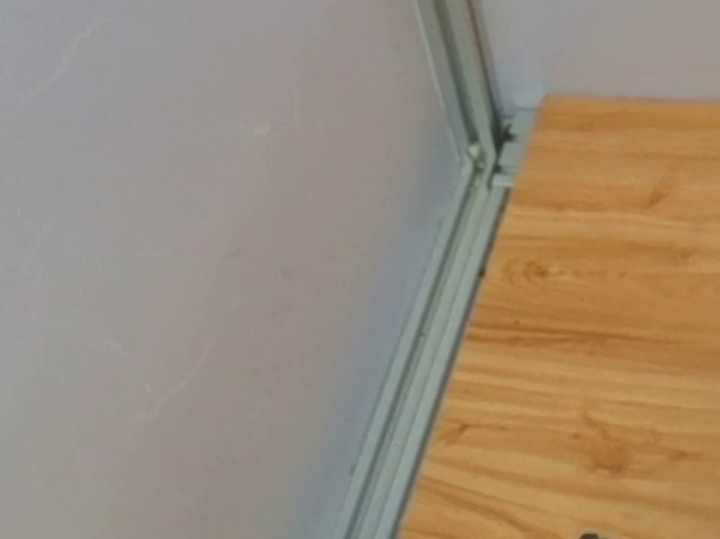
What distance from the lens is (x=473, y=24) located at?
0.797 meters

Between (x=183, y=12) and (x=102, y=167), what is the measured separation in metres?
0.089

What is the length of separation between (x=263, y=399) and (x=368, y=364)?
0.145 m

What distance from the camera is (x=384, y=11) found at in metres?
0.718

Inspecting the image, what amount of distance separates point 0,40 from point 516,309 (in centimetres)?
42.0

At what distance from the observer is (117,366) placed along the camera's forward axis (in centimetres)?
48.6

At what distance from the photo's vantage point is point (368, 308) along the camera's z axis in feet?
2.425

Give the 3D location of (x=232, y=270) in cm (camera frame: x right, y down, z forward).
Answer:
(-6.6, 0.1, 57.2)

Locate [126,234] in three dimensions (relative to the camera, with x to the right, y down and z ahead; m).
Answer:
(-0.102, -0.015, 0.484)

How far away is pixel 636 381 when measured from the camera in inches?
27.00

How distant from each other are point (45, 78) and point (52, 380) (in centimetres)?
11.9

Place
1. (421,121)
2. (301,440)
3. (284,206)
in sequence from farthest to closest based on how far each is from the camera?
(421,121) > (301,440) > (284,206)

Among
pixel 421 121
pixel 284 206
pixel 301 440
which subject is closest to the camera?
pixel 284 206

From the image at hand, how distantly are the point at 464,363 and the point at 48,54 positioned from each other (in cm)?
37.5

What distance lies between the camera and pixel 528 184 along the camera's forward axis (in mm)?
799

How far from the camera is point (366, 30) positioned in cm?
69.2

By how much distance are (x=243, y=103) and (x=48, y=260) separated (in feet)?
0.533

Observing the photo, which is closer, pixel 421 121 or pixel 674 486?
pixel 674 486

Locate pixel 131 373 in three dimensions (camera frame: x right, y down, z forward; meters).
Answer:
(-0.104, 0.047, 0.498)

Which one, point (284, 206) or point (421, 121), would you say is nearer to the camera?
point (284, 206)

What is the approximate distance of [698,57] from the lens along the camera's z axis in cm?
77.4

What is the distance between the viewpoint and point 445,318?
0.774 m
